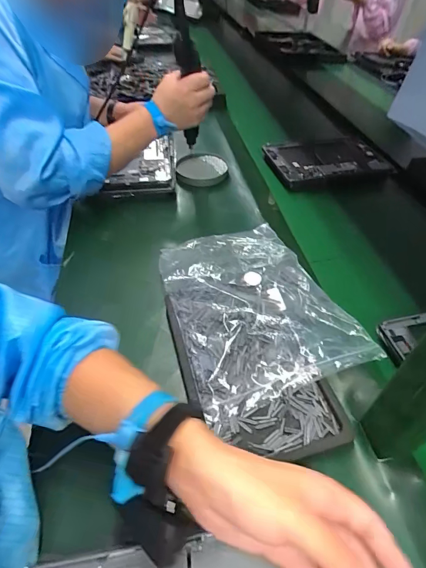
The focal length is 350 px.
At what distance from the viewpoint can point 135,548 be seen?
30.2 centimetres

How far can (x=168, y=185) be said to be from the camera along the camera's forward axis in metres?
0.650

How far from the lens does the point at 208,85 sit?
578 millimetres

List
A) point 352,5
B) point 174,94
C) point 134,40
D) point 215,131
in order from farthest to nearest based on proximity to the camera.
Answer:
point 352,5
point 134,40
point 215,131
point 174,94

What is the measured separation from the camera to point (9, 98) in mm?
469

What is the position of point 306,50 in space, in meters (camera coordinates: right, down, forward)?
(0.373, -0.931, 1.344)

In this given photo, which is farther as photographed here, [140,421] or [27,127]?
[27,127]

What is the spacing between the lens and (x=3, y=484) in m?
0.298

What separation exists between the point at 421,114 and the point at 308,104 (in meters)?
0.370

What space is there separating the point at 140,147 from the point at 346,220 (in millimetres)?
413

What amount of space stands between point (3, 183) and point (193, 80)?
13.65 inches

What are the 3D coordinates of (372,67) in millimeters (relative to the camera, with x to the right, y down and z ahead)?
(596, -808, 1258)

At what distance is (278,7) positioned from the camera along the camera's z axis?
5.548 feet

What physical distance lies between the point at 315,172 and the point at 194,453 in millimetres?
635

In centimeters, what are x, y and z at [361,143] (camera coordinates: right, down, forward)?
(35.4, -33.5, 81.1)

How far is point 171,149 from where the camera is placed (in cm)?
73.5

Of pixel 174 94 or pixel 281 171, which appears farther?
pixel 281 171

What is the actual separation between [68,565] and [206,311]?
0.270 metres

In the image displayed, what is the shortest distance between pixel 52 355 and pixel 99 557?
16.5 centimetres

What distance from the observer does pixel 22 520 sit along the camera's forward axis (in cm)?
30.4

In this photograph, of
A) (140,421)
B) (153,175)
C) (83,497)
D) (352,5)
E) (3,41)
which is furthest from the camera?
(352,5)

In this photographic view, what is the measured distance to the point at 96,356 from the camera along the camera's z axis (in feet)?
1.084
